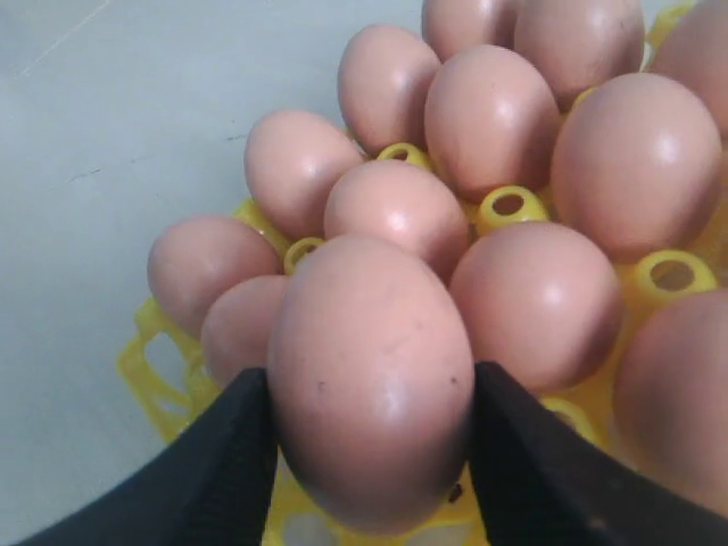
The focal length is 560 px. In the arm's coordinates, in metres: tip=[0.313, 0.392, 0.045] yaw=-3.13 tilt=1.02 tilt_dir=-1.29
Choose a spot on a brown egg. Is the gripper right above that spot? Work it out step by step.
Brown egg: pixel (371, 381)
Spot straight below the gripper: (369, 408)
Error right in the image: about 0.010 m
Error up in the image: about -0.005 m (measured parallel to the ground, though from here the point appears above the landing spot)
Image right, in the arm's axes = (cos(yaw), sin(yaw)) = (cos(-3.13), sin(-3.13)) = (-1.000, -0.012)
Image up, in the arm's axes = (-sin(yaw), cos(yaw)) = (0.012, -1.000)
Move = error right * image right + error up * image up = 0.010 * (-1.000, -0.012) + (-0.005) * (0.012, -1.000) = (-0.010, 0.005) m
New position = tip + move = (0.313, 0.392) + (-0.010, 0.005) = (0.303, 0.397) m
Length of the move = sqrt((-0.010)^2 + 0.005^2) = 0.011 m
Lined up (within 0.02 m)? 0.011 < 0.02, so yes
